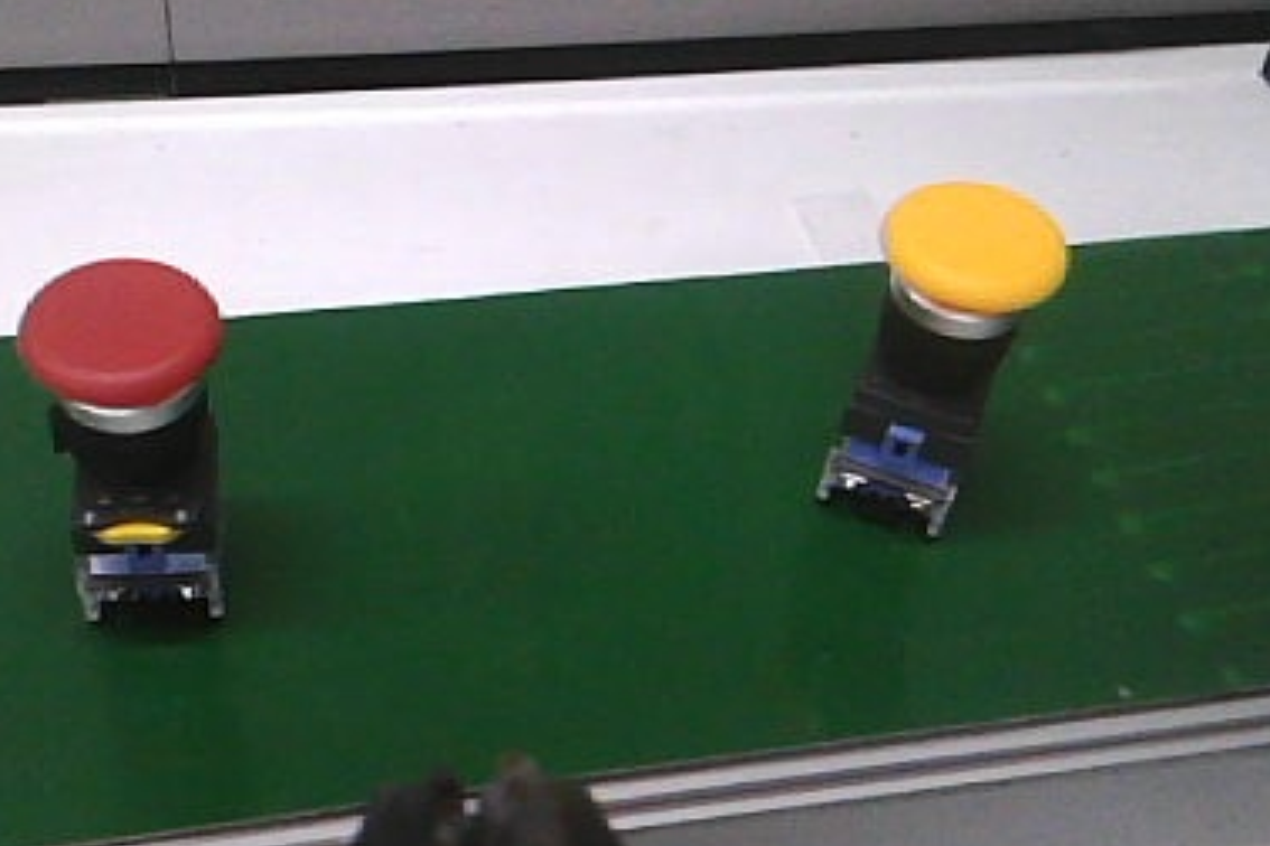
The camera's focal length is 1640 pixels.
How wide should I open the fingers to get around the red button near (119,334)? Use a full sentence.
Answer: The red button near (119,334) is approximately 3.6 centimeters in width.
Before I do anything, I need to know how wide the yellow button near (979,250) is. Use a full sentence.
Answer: The physical width of the yellow button near (979,250) comes out to 3.5 centimeters.
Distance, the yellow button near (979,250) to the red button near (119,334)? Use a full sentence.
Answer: Taking depth into account, the yellow button near (979,250) and the red button near (119,334) are 17.1 centimeters apart.
